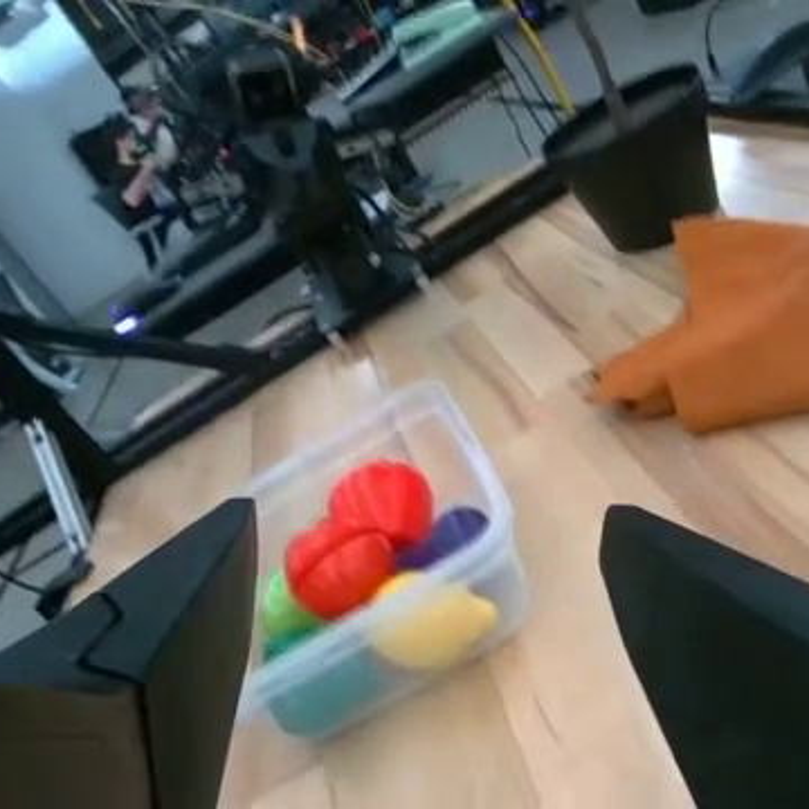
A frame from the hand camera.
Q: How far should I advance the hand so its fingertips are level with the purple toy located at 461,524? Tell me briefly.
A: 0.223 metres along the approach axis.
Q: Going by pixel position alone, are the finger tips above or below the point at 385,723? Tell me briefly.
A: In the photo, the finger tips are above the point at 385,723.
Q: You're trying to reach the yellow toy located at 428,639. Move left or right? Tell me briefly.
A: Should be right.
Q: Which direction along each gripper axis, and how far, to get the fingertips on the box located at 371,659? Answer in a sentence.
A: I'd say 0.004 metres left, 0.154 metres down and 0.161 metres forward.
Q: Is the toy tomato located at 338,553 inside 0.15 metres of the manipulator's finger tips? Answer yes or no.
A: no
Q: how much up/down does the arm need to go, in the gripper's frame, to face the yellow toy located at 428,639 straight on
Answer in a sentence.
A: Move 0.146 metres down.
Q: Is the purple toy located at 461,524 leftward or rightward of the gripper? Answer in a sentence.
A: I'm going with right.
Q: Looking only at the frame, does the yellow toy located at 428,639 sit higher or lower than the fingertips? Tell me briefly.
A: In the frame, the yellow toy located at 428,639 appears lower than the fingertips.
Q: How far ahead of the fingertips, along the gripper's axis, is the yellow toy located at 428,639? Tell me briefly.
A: The yellow toy located at 428,639: 0.165 metres.
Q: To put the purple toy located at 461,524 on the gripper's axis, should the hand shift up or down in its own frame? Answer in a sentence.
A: To aim directly at the purple toy located at 461,524, the end effector must shift, in its own frame, down.
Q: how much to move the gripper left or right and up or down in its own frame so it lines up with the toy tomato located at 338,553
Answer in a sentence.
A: The sideways and vertical offset from the gripper's axis to the toy tomato located at 338,553 is 0.020 metres left and 0.129 metres down.
